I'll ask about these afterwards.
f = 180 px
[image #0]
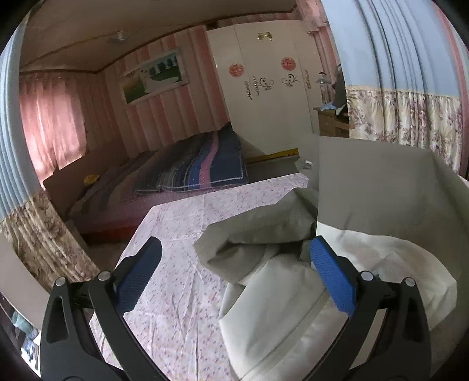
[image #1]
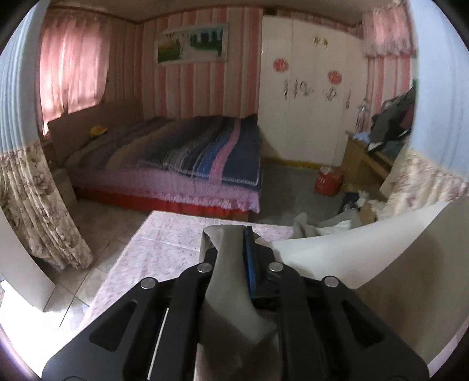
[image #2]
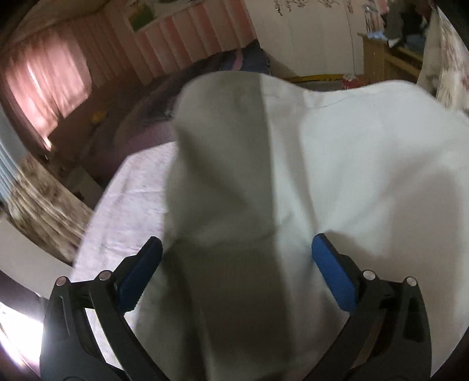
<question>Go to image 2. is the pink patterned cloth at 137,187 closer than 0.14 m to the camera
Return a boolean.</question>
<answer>False</answer>
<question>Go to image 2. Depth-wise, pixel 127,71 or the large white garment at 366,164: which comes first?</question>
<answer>The large white garment at 366,164.</answer>
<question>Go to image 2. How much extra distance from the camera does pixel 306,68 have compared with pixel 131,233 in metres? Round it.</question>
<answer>Around 1.6 m.</answer>
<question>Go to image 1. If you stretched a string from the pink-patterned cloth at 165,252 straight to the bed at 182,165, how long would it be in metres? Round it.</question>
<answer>Around 1.0 m.</answer>
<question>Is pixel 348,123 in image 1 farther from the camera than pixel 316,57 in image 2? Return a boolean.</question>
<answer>True</answer>
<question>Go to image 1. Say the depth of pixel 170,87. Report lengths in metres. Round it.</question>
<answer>Around 2.7 m.</answer>
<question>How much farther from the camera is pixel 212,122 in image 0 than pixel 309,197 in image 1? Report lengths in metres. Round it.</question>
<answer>1.1 m.</answer>
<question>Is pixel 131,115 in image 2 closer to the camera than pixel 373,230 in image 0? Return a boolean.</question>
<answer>False</answer>
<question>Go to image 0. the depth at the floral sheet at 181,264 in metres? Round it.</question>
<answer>Around 0.3 m.</answer>
